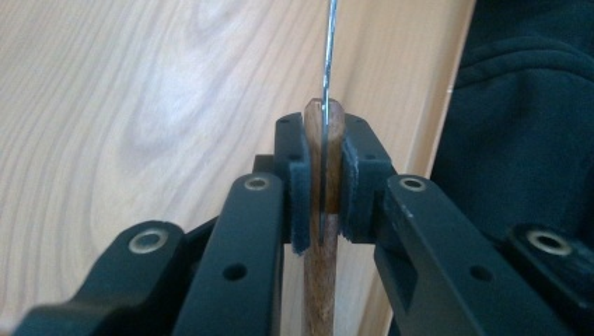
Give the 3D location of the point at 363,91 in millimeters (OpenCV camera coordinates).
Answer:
(38, -44, 175)

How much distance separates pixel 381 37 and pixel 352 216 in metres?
0.137

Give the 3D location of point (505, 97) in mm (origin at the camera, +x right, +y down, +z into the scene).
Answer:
(126, -43, 183)

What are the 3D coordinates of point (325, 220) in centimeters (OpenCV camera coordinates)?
(0.9, 1.6, 9.6)

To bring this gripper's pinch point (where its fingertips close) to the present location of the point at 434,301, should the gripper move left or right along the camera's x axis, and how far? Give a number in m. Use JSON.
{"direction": "right", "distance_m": 0.021}

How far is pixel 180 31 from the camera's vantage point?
162 millimetres

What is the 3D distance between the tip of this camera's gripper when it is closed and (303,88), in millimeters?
73

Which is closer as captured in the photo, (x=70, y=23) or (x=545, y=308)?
(x=545, y=308)

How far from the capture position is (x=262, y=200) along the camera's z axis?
72 millimetres

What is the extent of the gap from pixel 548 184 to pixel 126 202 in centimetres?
22.9

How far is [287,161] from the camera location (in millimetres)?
81

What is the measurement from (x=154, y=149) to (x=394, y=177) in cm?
12.1

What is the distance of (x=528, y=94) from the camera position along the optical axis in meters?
0.178

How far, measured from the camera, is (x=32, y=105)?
0.146 metres

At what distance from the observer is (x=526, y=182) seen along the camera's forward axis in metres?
0.173

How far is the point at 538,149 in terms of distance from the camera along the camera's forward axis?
17.4cm

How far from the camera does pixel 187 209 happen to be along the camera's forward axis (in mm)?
151

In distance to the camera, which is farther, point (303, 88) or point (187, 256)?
point (303, 88)

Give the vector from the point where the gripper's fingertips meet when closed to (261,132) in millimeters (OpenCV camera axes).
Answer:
(-24, -15, 55)

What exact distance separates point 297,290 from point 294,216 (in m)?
0.086

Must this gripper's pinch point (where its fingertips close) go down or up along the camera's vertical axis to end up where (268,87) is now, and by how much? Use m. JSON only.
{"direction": "up", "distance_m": 0.039}

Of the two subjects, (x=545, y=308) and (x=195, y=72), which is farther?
(x=195, y=72)

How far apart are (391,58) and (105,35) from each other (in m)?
0.157

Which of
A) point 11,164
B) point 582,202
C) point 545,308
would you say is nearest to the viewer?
point 545,308

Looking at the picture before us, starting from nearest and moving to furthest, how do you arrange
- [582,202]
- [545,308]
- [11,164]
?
[545,308]
[11,164]
[582,202]

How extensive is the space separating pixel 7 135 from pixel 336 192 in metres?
0.159

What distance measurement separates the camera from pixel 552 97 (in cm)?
17.5
